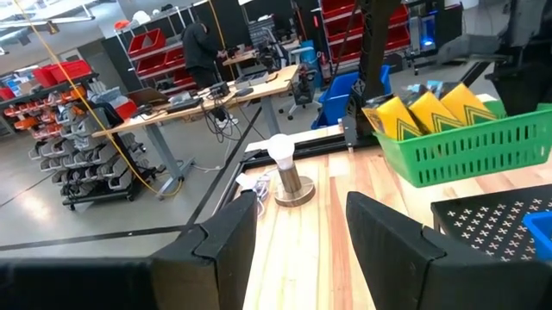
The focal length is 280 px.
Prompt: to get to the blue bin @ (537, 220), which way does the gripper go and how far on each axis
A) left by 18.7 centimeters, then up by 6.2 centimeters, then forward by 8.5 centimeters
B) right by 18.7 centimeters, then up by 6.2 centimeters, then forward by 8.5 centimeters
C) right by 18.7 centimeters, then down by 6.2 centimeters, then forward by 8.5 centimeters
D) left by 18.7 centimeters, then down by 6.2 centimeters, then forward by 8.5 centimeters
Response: C)

